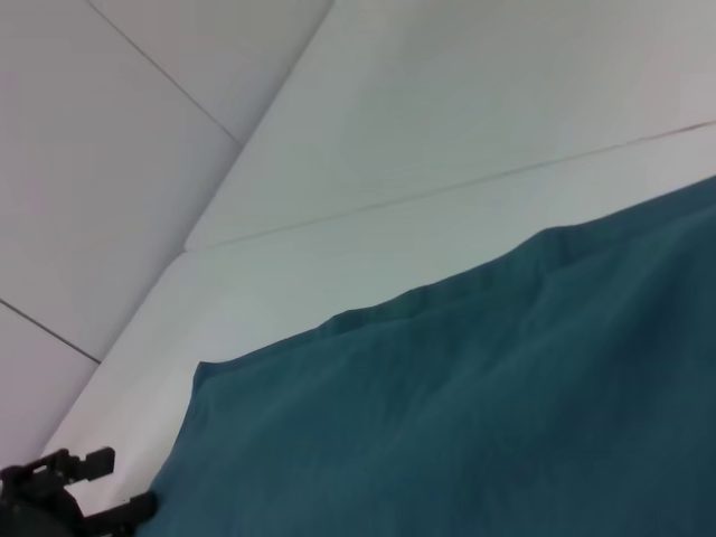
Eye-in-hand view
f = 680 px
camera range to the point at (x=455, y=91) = 66.4 cm
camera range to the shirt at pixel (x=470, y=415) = 38.2 cm
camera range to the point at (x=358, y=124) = 78.2 cm
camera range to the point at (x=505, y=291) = 42.7 cm
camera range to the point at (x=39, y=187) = 86.6 cm
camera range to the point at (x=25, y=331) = 83.7 cm
